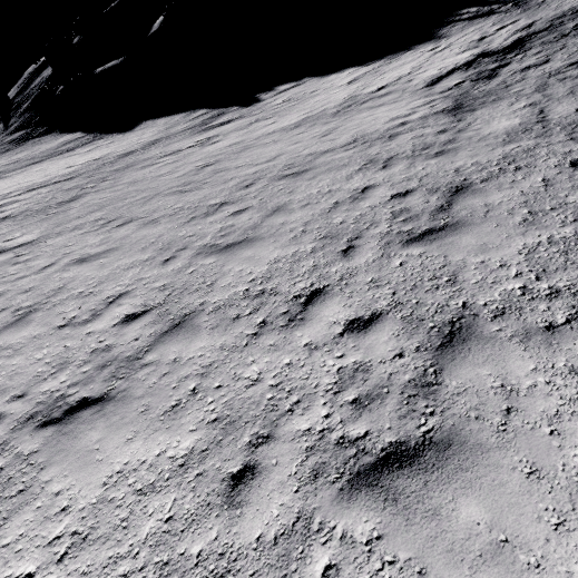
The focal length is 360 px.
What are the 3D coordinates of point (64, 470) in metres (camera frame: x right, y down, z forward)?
(-2.46, 2.01, 4.06)

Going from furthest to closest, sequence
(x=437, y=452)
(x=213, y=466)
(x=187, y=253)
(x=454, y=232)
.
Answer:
(x=187, y=253) → (x=454, y=232) → (x=213, y=466) → (x=437, y=452)

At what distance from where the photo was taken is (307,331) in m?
4.83

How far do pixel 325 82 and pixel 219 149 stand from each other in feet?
33.6

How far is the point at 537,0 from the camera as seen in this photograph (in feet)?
63.6

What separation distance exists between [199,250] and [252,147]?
9.03 m

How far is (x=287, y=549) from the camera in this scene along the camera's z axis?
2.70m

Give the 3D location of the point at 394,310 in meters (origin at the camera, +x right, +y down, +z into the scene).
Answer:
(1.43, 0.29, 4.69)

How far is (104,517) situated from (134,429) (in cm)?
99

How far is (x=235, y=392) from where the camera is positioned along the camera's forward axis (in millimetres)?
4262

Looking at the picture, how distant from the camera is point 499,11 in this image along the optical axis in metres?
20.5

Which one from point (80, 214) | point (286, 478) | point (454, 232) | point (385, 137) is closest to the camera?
point (286, 478)

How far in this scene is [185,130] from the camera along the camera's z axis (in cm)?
2460

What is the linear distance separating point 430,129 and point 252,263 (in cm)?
772

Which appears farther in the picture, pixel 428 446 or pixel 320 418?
pixel 320 418

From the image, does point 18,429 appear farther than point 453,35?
No

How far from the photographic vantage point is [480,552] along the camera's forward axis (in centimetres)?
233

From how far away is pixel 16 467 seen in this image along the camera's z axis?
170 inches

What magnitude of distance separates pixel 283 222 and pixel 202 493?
5.97m

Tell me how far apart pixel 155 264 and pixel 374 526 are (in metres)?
6.96

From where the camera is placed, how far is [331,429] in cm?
348

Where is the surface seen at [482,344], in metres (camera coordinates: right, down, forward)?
(2.18, 0.63, 3.82)

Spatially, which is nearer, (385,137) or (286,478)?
(286,478)
